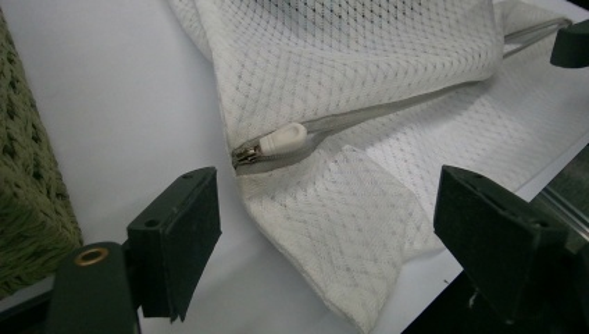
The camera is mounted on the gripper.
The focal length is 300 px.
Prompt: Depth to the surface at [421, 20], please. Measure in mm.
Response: 204 mm.

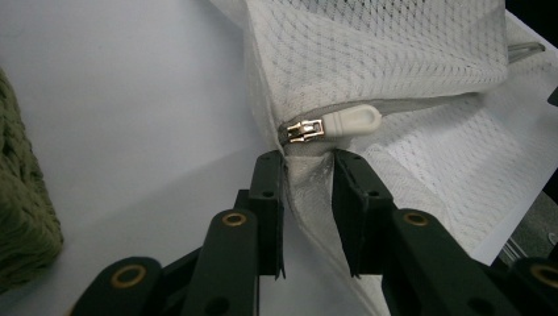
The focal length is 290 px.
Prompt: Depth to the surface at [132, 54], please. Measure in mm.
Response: 136 mm.

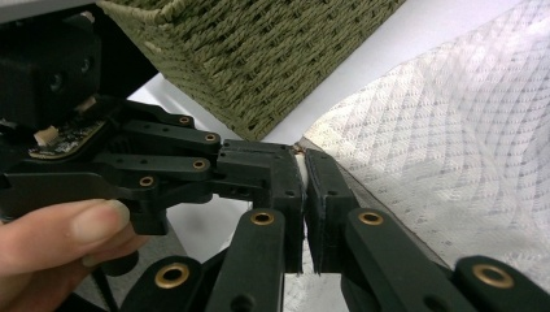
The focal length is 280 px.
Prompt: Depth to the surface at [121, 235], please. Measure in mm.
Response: 147 mm.

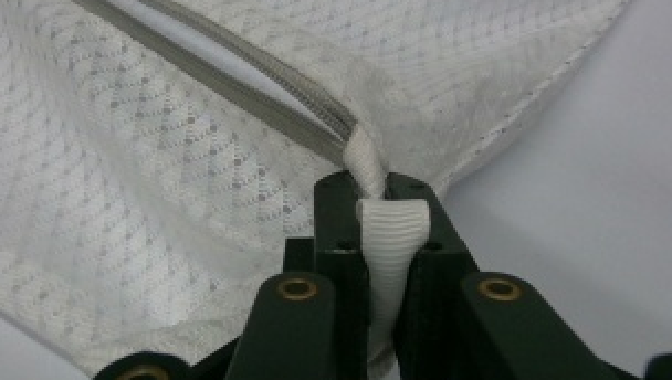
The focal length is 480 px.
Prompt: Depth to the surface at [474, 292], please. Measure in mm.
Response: 69 mm.

